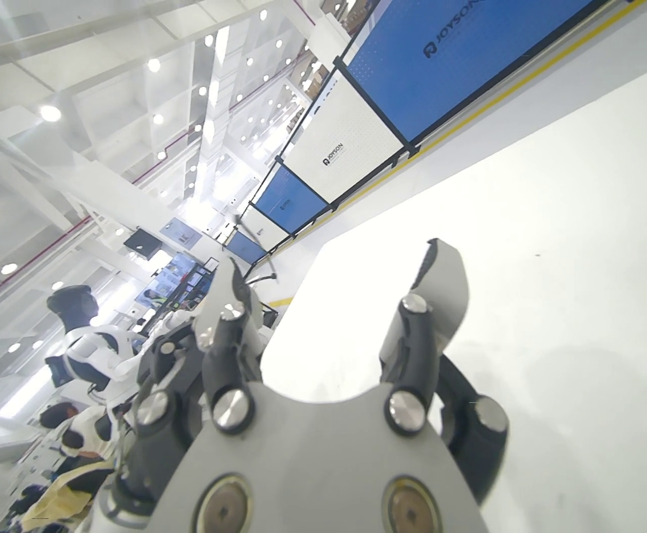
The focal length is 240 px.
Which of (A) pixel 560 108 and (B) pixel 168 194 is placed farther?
(B) pixel 168 194

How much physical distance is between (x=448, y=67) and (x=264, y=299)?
3282mm

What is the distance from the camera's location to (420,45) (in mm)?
1720

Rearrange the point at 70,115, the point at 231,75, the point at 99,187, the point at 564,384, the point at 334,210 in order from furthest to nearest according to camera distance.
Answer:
1. the point at 231,75
2. the point at 99,187
3. the point at 70,115
4. the point at 334,210
5. the point at 564,384

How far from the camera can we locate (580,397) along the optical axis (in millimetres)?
147

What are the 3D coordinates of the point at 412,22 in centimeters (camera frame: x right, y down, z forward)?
(60.1, -167.4, 164.4)

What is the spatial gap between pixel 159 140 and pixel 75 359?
6136 mm

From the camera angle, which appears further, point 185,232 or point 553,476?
point 185,232

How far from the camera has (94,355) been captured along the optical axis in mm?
1146

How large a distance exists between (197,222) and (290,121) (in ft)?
12.222

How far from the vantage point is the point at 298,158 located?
2.990 m

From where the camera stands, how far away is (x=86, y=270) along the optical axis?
5033mm

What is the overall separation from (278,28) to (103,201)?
5.721m

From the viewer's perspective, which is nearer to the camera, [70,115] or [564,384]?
[564,384]

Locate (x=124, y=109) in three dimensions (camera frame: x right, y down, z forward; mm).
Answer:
(-4214, -2976, 4597)

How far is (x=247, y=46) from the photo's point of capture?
17.539 feet

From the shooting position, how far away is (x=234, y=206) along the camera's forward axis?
602.6 centimetres

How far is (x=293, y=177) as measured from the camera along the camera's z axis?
3258mm

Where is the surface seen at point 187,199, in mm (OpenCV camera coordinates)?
(-3754, -1452, 5991)

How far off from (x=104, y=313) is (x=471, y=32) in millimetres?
7050

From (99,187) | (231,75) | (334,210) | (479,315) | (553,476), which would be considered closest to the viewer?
(553,476)

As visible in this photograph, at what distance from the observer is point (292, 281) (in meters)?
2.891

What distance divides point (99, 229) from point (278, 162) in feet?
16.446
